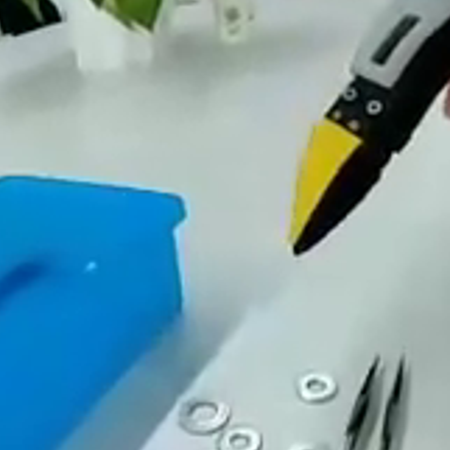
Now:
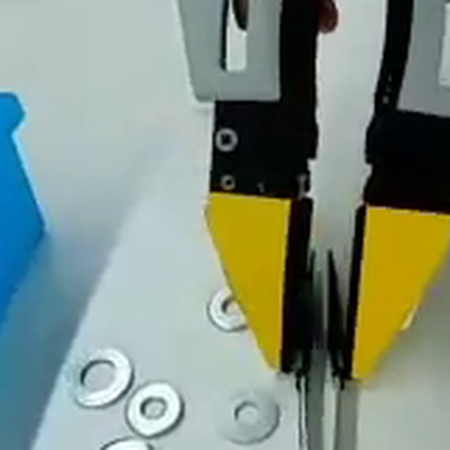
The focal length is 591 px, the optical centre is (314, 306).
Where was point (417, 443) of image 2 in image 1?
out of view
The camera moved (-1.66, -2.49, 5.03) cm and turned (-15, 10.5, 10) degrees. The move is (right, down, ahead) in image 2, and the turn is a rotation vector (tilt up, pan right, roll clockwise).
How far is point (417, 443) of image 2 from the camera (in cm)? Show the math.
Match in image 1: out of view, so can't triangulate
Estimated depth: about 14.4 cm
